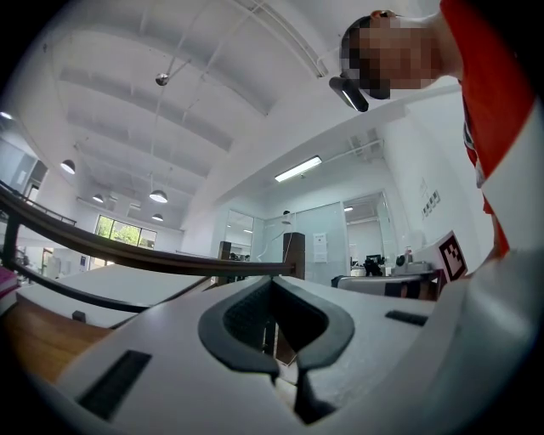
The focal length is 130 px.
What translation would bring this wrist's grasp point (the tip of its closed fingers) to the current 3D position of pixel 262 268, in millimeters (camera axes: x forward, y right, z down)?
(631, -65, 269)

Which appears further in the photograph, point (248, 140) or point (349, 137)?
point (248, 140)

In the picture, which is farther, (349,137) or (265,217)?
(265,217)

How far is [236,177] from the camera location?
225.4cm

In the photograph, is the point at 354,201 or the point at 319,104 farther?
the point at 354,201

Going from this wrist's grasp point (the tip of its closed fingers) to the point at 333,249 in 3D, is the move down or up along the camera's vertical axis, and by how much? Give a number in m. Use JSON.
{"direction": "down", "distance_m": 0.689}

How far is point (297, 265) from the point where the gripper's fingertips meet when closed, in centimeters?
96.3

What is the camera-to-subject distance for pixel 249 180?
2.009 m

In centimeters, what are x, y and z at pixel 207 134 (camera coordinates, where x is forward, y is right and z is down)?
(269.1, -159.2, -203.4)

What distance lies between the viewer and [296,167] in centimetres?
282.9

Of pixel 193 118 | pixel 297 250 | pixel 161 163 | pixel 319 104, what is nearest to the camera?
pixel 297 250

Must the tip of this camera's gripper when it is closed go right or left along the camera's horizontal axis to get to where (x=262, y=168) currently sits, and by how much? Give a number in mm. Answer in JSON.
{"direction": "left", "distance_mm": 140}

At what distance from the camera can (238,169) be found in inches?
91.28

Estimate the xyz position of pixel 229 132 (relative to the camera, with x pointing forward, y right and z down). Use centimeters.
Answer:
(274.9, -104.8, -204.9)

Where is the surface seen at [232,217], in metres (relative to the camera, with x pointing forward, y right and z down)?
(4.009, -1.258, 0.065)

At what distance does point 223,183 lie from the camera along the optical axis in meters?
2.707

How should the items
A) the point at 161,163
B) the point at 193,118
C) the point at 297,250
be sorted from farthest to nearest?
the point at 161,163 → the point at 193,118 → the point at 297,250

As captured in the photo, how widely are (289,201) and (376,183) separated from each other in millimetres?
2415

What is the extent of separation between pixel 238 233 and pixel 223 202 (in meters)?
1.528

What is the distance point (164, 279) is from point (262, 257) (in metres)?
2.877

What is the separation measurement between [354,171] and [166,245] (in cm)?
805.3

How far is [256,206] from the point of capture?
4507 millimetres

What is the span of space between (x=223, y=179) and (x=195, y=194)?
289.1cm

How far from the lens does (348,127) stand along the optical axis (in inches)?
39.46

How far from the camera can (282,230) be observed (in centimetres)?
379.6

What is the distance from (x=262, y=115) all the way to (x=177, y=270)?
284.2 cm

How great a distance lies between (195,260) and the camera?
18.98 inches
